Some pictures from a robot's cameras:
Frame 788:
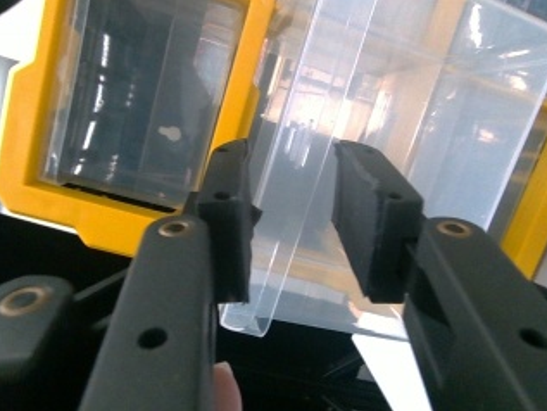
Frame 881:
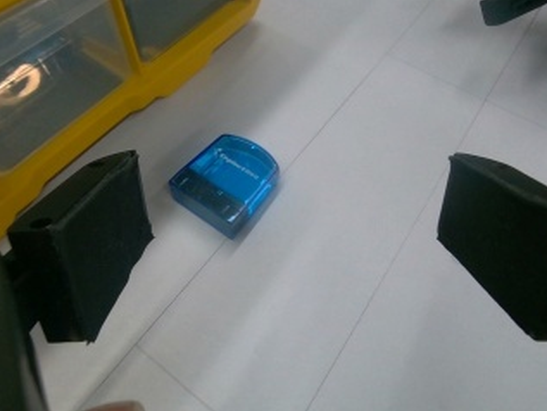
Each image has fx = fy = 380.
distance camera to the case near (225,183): 231 millimetres
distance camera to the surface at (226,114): 287 millimetres
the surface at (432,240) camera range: 243 millimetres
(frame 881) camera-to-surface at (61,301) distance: 71 millimetres
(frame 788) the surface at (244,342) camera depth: 1340 millimetres
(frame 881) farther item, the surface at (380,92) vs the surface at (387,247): the surface at (380,92)
